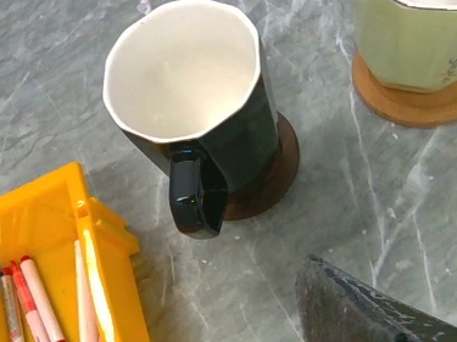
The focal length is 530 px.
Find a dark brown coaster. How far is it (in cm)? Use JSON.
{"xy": [258, 196], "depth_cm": 34.5}
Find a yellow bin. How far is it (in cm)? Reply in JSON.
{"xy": [28, 223], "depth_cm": 34.4}
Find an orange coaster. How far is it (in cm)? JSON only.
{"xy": [416, 110], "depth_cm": 33.0}
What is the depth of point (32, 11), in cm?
49.3
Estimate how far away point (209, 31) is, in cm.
28.1
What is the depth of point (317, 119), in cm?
35.7
